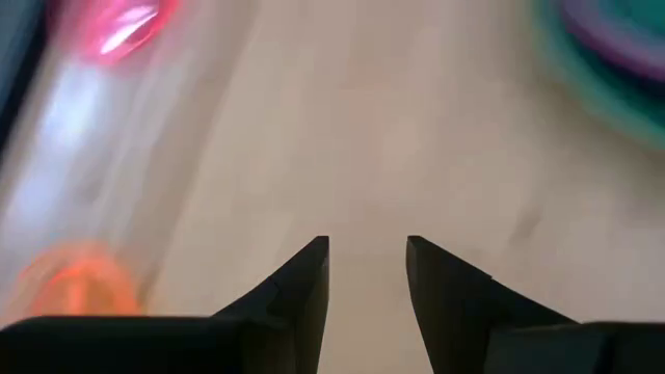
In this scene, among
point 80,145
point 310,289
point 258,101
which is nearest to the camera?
point 310,289

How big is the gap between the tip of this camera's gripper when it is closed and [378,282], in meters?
0.122

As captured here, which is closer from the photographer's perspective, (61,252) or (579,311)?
(579,311)

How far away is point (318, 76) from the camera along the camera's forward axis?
10.30 inches

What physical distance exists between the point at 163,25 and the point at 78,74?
104 mm

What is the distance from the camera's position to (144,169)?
29.0 centimetres

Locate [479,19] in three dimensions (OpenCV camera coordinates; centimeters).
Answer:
(10.2, -12.1, 23.6)

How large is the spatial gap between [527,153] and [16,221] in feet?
1.460

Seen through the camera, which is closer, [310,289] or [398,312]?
[310,289]

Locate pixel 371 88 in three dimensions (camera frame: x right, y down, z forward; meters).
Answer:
(0.027, -0.075, 0.248)

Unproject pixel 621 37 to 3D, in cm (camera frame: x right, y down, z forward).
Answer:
(14.6, -7.8, 17.0)

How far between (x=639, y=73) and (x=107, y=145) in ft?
1.276

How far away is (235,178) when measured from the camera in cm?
26.5

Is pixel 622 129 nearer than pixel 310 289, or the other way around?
pixel 310 289

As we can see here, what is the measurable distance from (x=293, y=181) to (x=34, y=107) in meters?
0.299

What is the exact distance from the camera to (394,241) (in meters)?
0.224

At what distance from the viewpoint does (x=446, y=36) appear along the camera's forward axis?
0.787ft

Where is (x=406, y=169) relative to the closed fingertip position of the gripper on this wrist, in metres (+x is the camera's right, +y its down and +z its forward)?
(0.039, -0.033, 0.121)

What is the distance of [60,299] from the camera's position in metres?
0.289

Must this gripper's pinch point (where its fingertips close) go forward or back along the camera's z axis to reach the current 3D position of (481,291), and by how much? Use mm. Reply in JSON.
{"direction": "back", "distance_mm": 41}

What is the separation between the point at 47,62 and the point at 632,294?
0.526 metres

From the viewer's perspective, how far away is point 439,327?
0.261ft

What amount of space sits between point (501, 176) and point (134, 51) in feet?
1.105

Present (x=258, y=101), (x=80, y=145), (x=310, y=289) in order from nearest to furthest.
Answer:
(x=310, y=289) → (x=258, y=101) → (x=80, y=145)

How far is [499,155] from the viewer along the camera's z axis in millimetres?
217

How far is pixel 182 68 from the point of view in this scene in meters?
0.298

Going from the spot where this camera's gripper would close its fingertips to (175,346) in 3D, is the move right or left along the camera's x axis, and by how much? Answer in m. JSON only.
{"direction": "left", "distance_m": 0.027}
